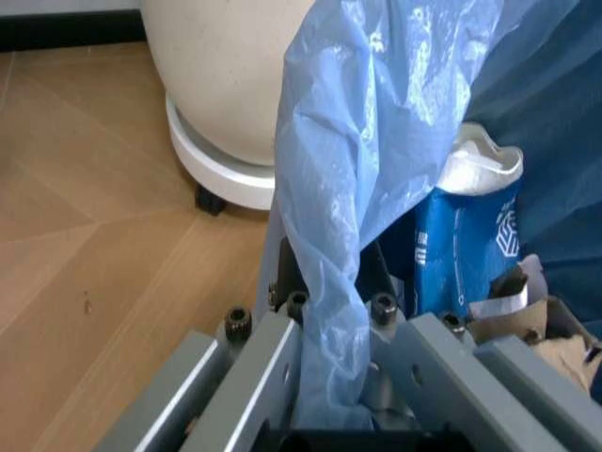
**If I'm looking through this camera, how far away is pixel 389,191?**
11.7 cm

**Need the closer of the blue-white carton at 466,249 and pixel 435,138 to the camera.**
pixel 435,138

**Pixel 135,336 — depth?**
47.8 cm

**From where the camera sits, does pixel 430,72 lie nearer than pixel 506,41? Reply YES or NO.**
YES

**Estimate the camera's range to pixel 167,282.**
52.4 cm

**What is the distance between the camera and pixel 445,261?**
18.0 cm

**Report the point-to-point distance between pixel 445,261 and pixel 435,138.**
8.6 cm

